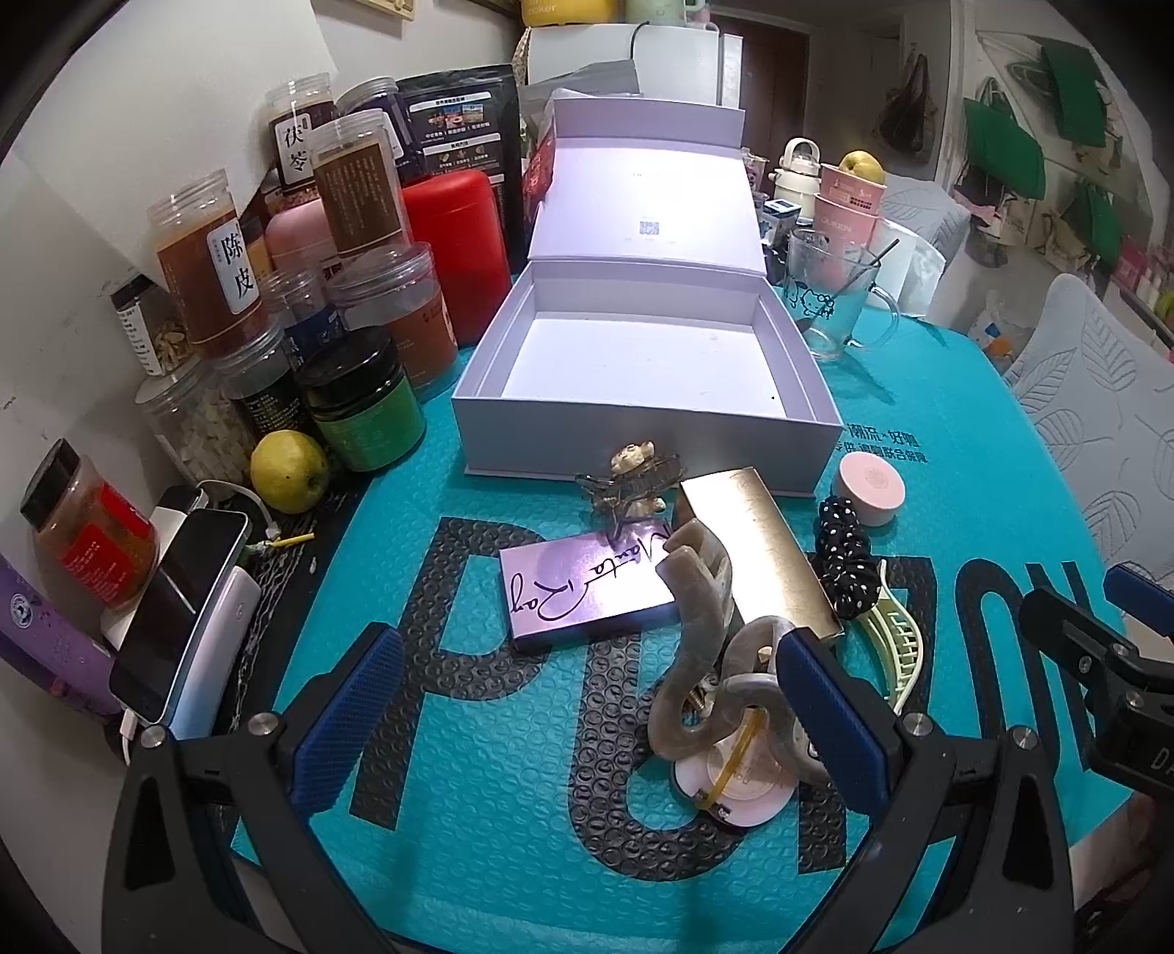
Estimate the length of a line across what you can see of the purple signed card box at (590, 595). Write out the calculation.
Real span ~ 5.3 cm
Endpoints: (577, 535), (601, 639)
Span in the image = sqrt((601 - 577)**2 + (639 - 535)**2) = 107 px
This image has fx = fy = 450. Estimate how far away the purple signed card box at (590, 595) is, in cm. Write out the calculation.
Distance from the camera = focal length * real span / span in the image = 450 * 5.3 / 107 = 22.3 cm
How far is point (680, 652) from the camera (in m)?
0.14
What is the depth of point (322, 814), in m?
0.14
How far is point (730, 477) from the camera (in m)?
0.22
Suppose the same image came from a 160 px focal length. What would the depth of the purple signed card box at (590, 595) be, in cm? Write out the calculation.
Distance from the camera = focal length * real span / span in the image = 160 * 5.3 / 107 = 7.9 cm
